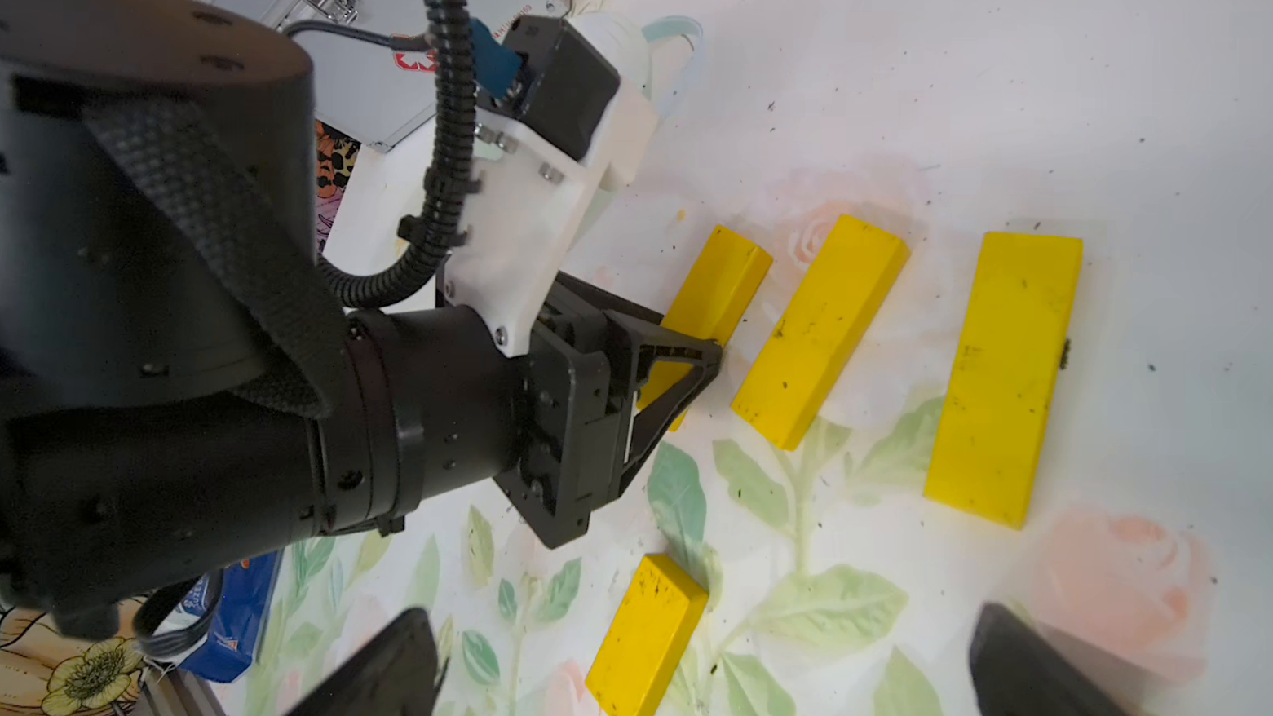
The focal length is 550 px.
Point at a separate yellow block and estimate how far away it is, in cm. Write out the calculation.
Pixel: (658, 612)
Endpoints: (609, 628), (679, 662)
Size in the image = sqrt((679 - 609)**2 + (662 - 628)**2) = 78 px
Actual size ~ 3.4 cm
Depth = focal length * actual size / size in the image = 550 * 3.4 / 78 = 24.0 cm
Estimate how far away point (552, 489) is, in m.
0.178
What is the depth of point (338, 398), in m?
0.134
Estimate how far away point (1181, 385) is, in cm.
16.8
